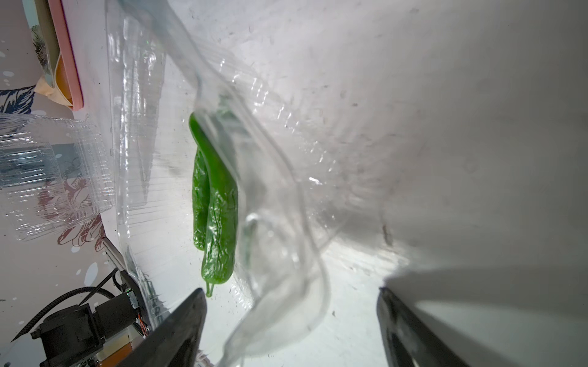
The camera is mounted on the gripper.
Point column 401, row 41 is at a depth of 6.8 centimeters.
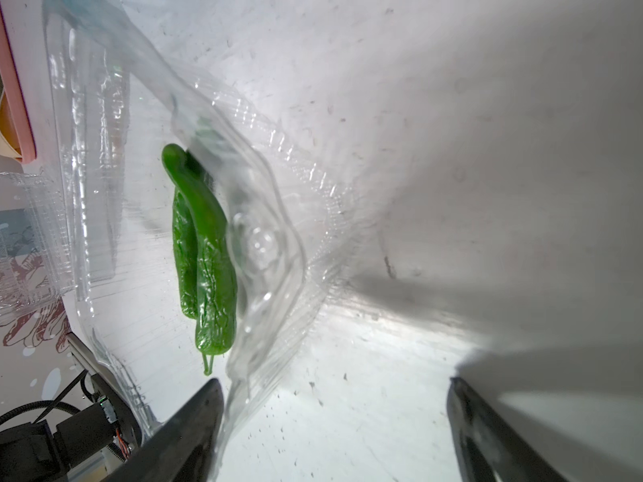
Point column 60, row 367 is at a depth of 63.2 centimeters.
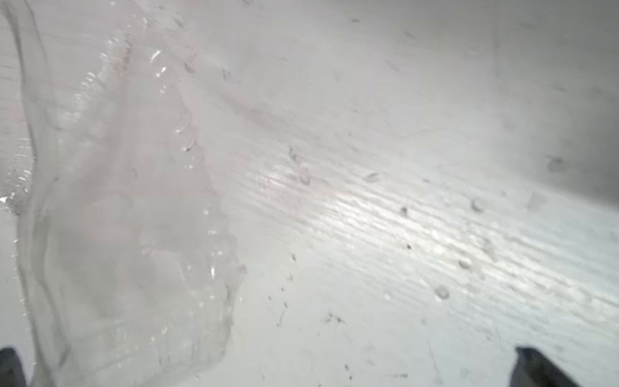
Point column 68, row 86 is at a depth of 18.6 centimeters.
